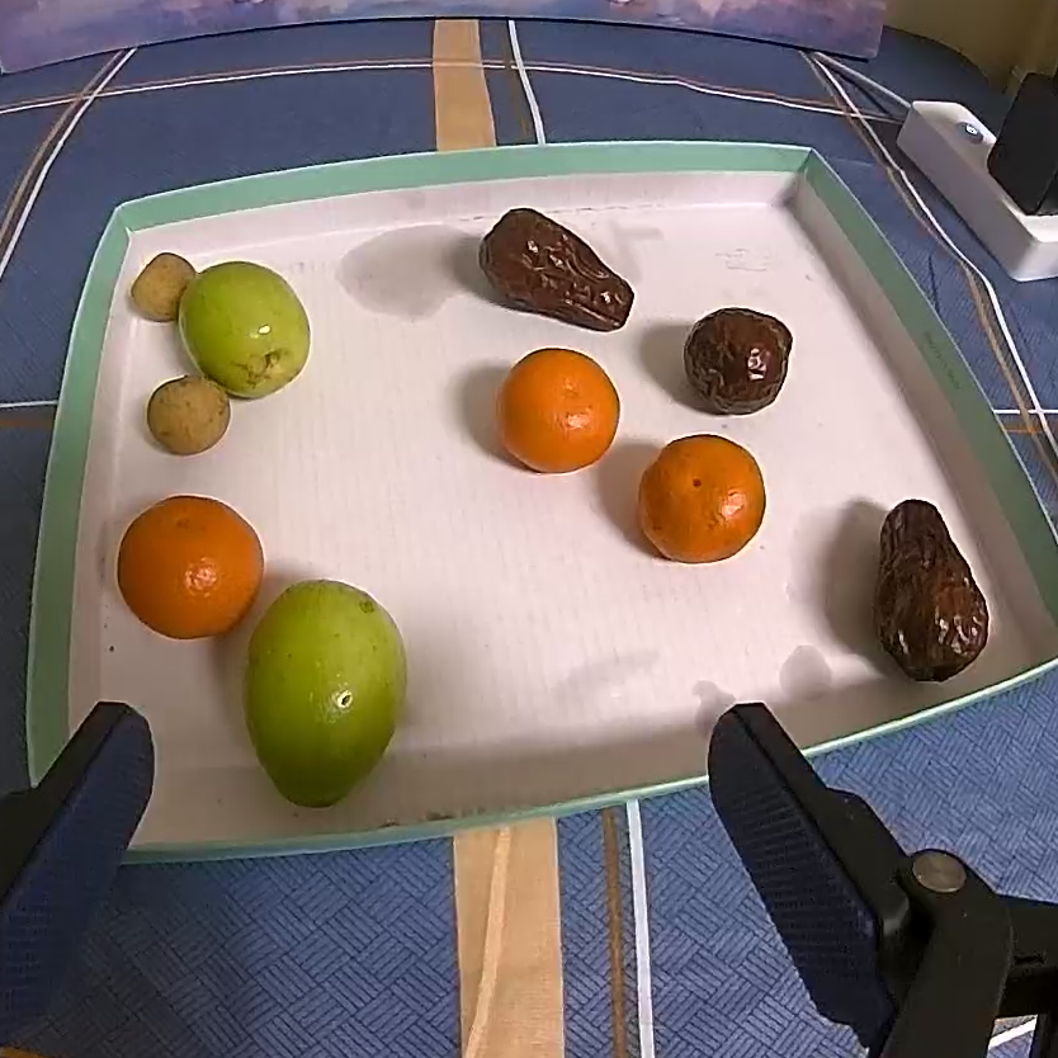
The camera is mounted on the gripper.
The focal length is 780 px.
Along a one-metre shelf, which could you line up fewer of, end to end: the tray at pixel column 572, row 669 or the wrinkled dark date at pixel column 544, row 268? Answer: the tray
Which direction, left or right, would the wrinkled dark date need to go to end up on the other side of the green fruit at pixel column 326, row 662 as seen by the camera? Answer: left
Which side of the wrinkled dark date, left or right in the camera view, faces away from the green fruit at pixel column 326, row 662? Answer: right
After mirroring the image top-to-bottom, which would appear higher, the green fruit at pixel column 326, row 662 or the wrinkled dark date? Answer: the green fruit
